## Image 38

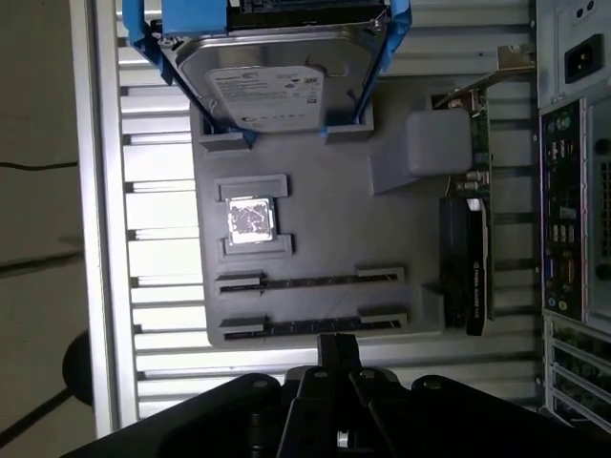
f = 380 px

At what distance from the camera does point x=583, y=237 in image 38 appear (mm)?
about 258mm
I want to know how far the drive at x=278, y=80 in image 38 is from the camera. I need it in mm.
about 199mm
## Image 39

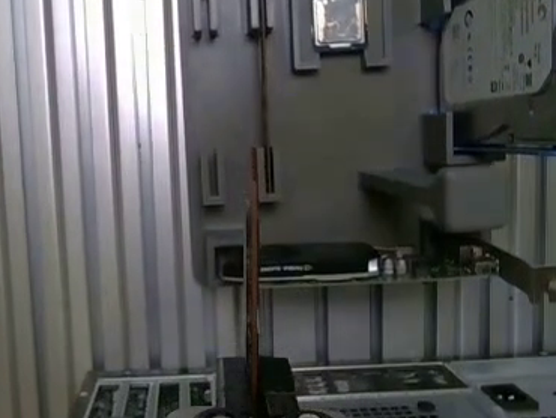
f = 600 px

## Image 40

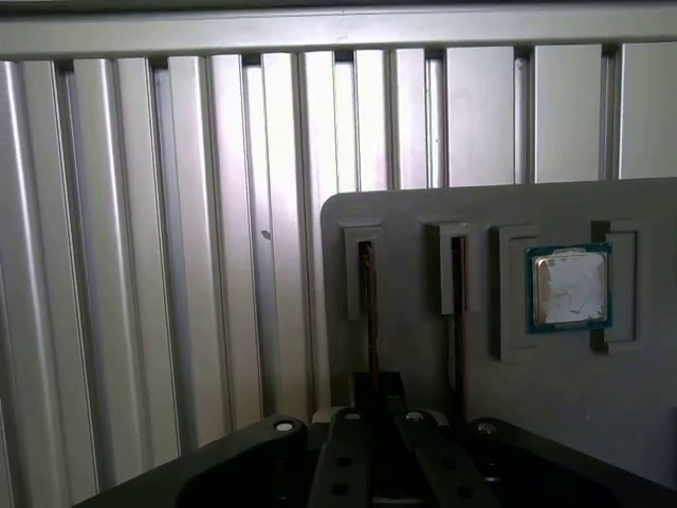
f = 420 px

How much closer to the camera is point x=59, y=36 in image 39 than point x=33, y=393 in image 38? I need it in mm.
797mm
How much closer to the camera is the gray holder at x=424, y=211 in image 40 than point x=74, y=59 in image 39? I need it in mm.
202mm
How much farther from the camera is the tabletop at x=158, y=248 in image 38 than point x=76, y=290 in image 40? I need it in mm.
128mm
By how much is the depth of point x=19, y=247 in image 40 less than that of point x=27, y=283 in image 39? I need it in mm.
209mm
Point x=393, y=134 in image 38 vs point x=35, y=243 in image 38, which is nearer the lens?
point x=393, y=134 in image 38
